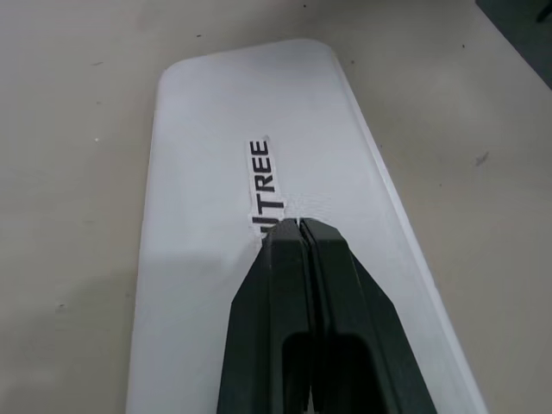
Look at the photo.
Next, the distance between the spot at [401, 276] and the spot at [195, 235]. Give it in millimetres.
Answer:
64mm
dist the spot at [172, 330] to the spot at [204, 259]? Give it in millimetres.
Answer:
23mm
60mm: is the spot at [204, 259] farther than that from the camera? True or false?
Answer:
true
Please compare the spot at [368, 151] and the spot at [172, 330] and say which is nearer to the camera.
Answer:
the spot at [172, 330]
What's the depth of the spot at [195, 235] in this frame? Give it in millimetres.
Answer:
110mm
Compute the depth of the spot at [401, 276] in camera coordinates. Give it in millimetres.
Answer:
96mm
